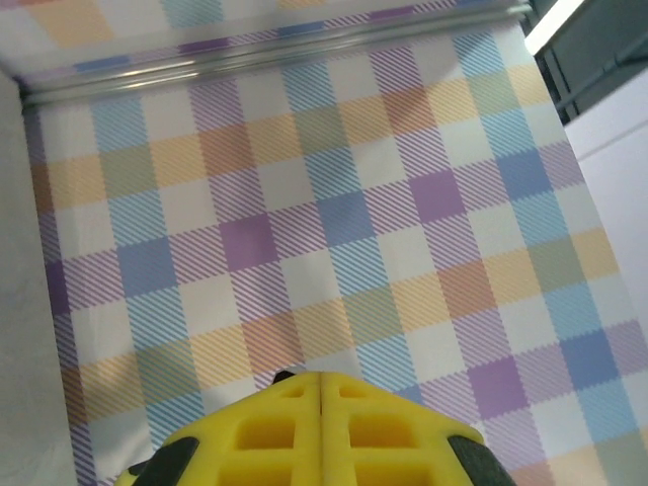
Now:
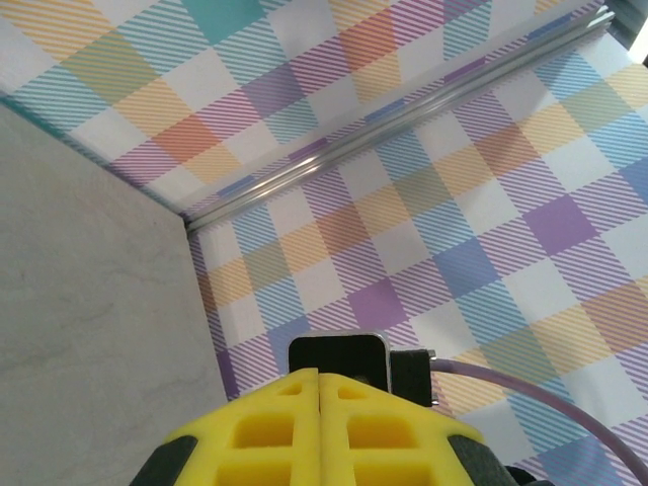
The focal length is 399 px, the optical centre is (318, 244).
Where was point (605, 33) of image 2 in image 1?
[518, 25]
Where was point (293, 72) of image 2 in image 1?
out of view
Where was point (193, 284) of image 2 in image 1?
[24, 174]
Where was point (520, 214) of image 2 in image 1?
[407, 177]
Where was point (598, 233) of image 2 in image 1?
[466, 211]
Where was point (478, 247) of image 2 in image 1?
[362, 201]
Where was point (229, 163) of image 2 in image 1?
[98, 30]
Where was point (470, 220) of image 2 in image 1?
[360, 172]
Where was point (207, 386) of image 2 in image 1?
[26, 302]
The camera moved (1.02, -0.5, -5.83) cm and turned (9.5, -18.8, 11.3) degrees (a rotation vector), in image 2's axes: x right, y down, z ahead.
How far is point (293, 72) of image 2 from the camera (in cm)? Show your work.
In image 1: out of view, so can't triangulate
Estimated depth ≈ 65.3 cm
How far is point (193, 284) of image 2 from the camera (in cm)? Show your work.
In image 1: (24, 174)
Lens distortion: small
With the camera's turn undone = (24, 174) rotated by (-9.5, 18.8, -11.3) degrees = (191, 284)
Disparity in x = 191 − 193 = -2 px, too small to triangulate
Estimated depth ≈ 75.9 cm
